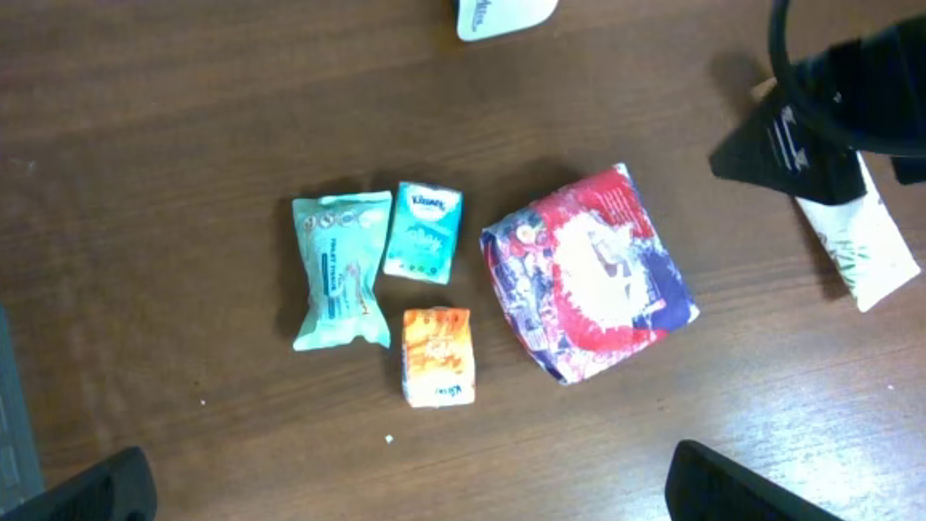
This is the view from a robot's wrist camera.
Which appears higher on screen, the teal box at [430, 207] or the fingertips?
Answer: The teal box at [430, 207] is higher in the picture.
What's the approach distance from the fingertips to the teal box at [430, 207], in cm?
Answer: I'd say 32.9 cm.
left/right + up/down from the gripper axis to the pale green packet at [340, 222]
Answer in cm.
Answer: It's 5.7 cm to the left and 5.6 cm down in the gripper's frame.
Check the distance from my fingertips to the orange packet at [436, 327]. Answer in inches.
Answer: About 12.3 in.
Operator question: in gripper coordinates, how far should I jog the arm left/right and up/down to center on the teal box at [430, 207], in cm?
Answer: To center the teal box at [430, 207] on the tool axis, the gripper moves 1.1 cm to the right and 5.1 cm down.
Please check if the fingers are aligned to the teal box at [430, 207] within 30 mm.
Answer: No.
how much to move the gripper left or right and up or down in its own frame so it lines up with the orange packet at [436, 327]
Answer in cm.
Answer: Aligning the claw with the orange packet at [436, 327] in the gripper frame takes 1.6 cm to the right and 13.4 cm down.
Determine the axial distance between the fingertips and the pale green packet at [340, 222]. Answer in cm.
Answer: Something like 30.7 cm.
